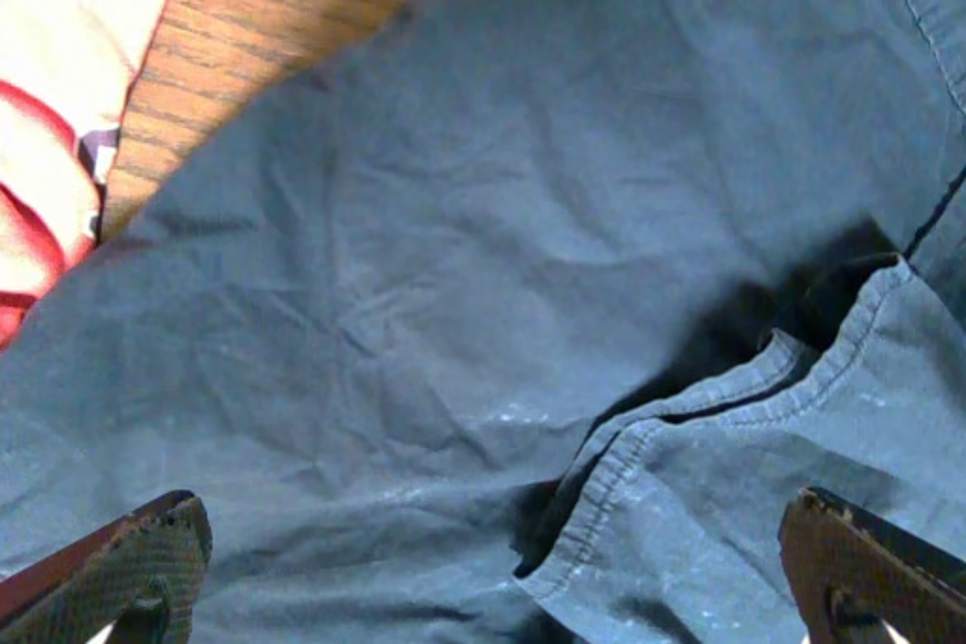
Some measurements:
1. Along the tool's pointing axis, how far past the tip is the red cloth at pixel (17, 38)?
The approach-axis offset between the TCP and the red cloth at pixel (17, 38) is 139 mm.
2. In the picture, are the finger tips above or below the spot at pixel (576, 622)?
The finger tips appear above the spot at pixel (576, 622) in the picture.
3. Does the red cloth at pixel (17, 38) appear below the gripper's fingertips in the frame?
No.
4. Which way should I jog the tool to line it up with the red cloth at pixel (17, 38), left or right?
To bring the tool in line with the red cloth at pixel (17, 38), nudge it left.
